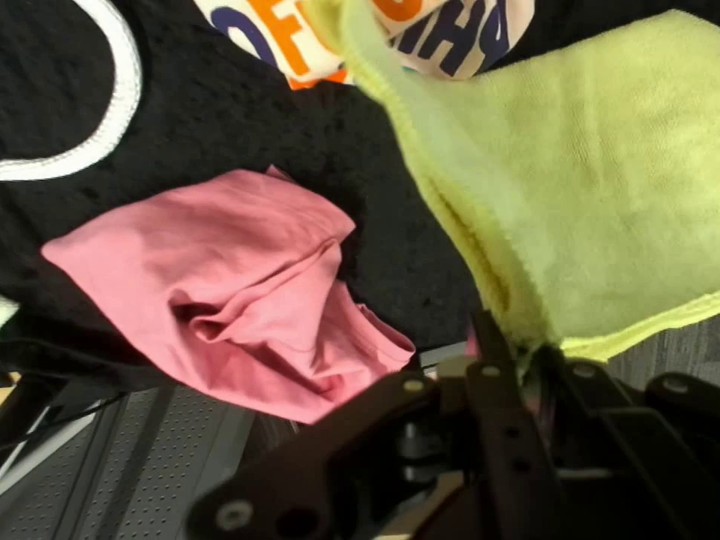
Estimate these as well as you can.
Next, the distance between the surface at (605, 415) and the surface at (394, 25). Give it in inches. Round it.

8 inches

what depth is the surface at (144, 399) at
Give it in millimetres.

1369 millimetres

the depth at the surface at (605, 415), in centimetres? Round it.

10 centimetres

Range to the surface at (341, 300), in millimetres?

414 millimetres

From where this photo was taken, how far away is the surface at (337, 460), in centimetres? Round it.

10 centimetres

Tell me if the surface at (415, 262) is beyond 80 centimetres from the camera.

No

